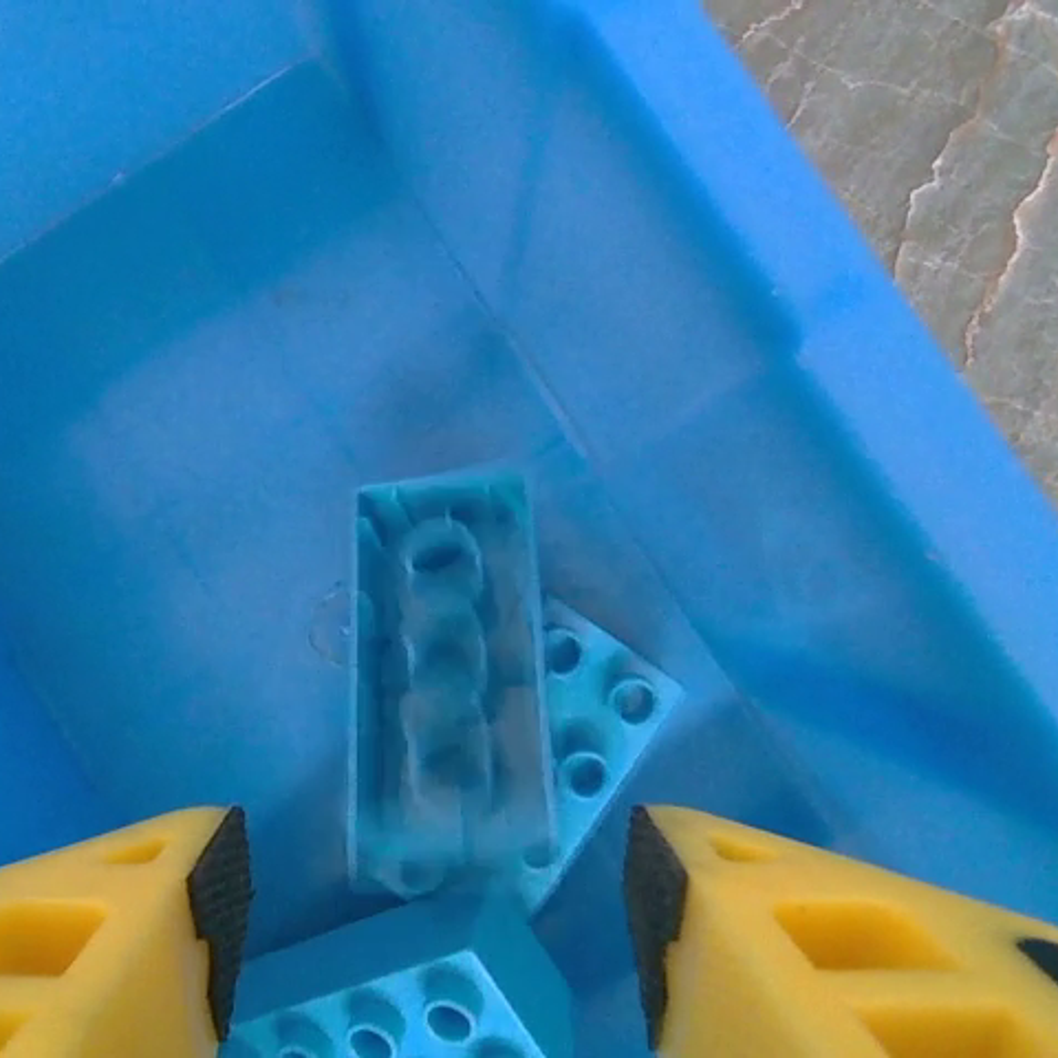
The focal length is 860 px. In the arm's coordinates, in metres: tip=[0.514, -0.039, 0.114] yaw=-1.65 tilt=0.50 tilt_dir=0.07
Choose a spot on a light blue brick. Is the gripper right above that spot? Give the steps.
Light blue brick: at (441, 682)
Where the gripper would land: (464, 737)
Gap right in the image ≈ -0.004 m
Gap up in the image ≈ 0.010 m
Image right, in the arm's axes = (cos(yaw), sin(yaw)) = (cos(-1.65), sin(-1.65)) = (-0.079, -0.997)
Image up, in the arm's axes = (-sin(yaw), cos(yaw)) = (0.997, -0.079)
Move = gap right × image right + gap up × image up = -0.004 × (-0.079, -0.997) + 0.010 × (0.997, -0.079) = (0.010, 0.003) m
Goal = tip + move = (0.514, -0.039) + (0.010, 0.003) = (0.524, -0.036) m
Distance to move = √(0.010² + 0.003²) = 0.010 m
Lined up (within 0.02 m)? 0.010 < 0.02, so yes
